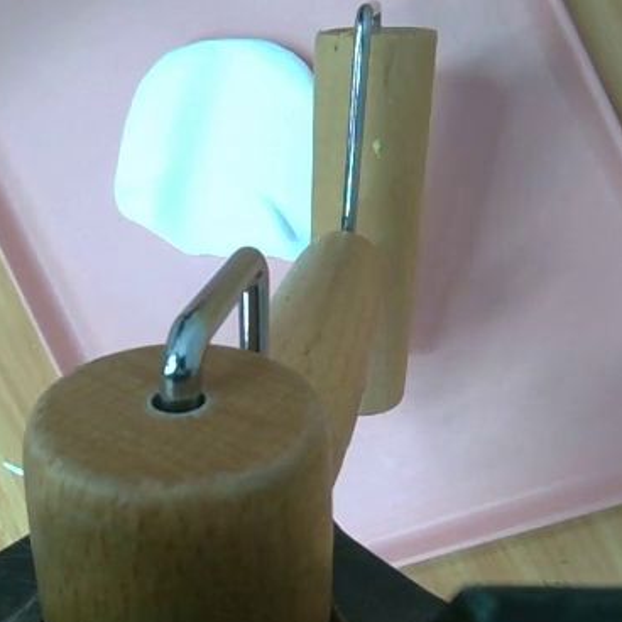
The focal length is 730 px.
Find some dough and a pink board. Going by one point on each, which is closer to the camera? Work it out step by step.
Dough: at (212, 166), depth ~ 26.2 cm
Pink board: at (560, 416), depth ~ 23.6 cm
Depths: 23.6 < 26.2
Closer: pink board
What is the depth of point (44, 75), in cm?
29.1
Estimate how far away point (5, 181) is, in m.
0.31
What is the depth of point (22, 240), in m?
0.32
